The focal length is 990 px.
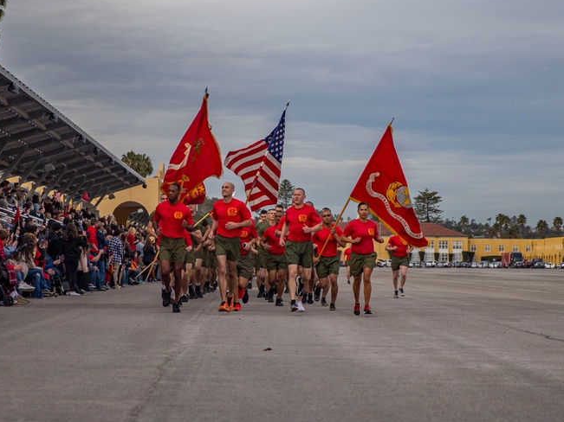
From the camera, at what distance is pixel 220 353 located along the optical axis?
934 cm

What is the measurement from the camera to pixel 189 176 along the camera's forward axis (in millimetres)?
20097

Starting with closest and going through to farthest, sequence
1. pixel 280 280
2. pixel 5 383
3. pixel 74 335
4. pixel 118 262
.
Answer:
pixel 5 383 → pixel 74 335 → pixel 280 280 → pixel 118 262

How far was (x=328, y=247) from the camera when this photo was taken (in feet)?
62.2

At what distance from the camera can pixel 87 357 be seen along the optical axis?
28.8 ft

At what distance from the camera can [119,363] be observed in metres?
8.37

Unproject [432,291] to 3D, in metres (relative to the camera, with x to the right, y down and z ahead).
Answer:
(4.32, 2.33, 28.73)

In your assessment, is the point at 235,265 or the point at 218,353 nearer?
the point at 218,353

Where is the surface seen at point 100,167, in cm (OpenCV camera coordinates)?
(-759, -184, 4121)

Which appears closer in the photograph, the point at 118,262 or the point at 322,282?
the point at 322,282

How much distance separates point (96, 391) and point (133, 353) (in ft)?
8.17

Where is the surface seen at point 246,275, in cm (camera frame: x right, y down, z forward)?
(-76, 138, 2109)

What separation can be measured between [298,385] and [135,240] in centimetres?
2726

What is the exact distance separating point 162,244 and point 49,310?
85.2 inches

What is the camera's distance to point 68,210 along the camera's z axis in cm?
3641

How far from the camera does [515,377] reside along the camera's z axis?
7.88 metres

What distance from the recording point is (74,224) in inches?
901

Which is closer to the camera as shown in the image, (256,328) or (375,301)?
(256,328)

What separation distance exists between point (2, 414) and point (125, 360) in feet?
9.57

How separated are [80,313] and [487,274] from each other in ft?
203

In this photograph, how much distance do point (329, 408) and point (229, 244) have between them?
424 inches

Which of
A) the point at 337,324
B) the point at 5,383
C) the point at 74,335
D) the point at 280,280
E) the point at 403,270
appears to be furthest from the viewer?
the point at 403,270

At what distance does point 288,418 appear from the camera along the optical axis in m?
5.82
